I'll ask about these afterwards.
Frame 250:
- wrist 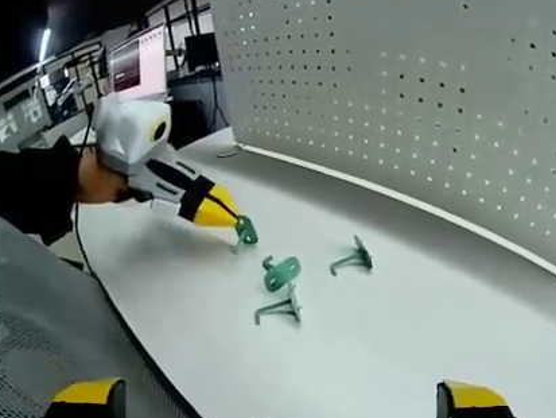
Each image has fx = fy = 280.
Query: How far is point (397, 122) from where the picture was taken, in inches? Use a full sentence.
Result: The photo places point (397, 122) at a depth of 13.5 inches.
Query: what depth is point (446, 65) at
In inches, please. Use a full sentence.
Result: Point (446, 65) lies at roughly 10.1 inches from the camera.
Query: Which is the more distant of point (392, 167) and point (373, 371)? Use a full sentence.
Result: Checking point (392, 167) against point (373, 371), the farther from the camera turns out to be point (392, 167).
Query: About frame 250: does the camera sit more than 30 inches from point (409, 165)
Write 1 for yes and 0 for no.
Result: 0
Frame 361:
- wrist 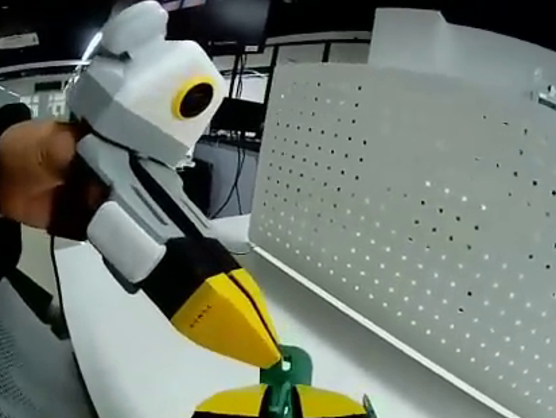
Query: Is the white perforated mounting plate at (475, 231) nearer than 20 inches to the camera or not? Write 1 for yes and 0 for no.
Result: 1
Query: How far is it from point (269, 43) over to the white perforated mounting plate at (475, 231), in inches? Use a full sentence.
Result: Going straight from point (269, 43) to the white perforated mounting plate at (475, 231) covers 197.6 inches.
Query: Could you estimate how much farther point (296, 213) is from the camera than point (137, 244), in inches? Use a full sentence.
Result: The distance from the camera to point (296, 213) exceeds that to point (137, 244) by 15.5 inches.
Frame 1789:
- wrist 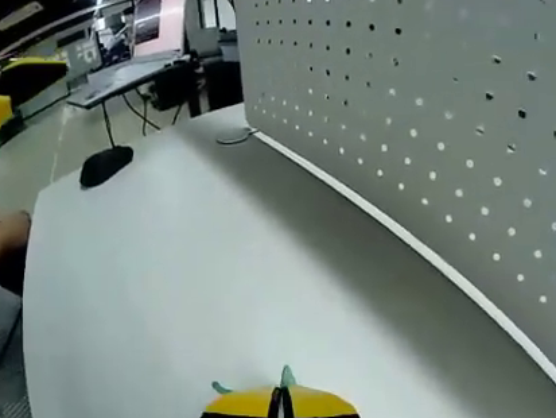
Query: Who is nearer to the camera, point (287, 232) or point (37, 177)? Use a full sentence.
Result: Checking point (287, 232) against point (37, 177), the one with less depth is point (287, 232).
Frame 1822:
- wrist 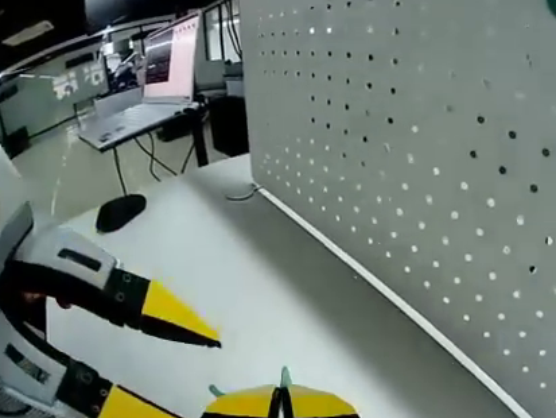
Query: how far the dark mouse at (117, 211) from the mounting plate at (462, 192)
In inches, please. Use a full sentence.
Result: As the crow flies, the dark mouse at (117, 211) to the mounting plate at (462, 192) is 18.7 inches.
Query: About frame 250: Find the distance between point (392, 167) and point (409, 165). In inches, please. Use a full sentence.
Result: The vector from point (392, 167) to point (409, 165) has a length of 1.2 inches.
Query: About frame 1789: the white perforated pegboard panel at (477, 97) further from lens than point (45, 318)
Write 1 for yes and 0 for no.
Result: 0
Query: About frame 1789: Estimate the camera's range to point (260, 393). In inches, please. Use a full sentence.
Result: Along the camera's viewing axis, point (260, 393) is 3.4 inches out.
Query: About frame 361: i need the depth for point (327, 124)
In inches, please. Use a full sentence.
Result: From where the picture was taken, point (327, 124) is about 16.6 inches away.
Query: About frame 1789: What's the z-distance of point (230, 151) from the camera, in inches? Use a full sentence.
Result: Relative to the camera, point (230, 151) sits at a depth of 16.0 inches.
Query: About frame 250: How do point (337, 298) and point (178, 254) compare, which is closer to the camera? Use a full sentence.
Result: Of point (337, 298) and point (178, 254), the camera is closer to point (337, 298).
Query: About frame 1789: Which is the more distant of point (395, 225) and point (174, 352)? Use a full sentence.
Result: Of the two, point (395, 225) and point (174, 352), the farther is point (395, 225).
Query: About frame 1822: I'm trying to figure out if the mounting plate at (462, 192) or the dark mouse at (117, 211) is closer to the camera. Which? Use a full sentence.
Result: Looking at the mounting plate at (462, 192) and the dark mouse at (117, 211), the camera sits closer to the mounting plate.
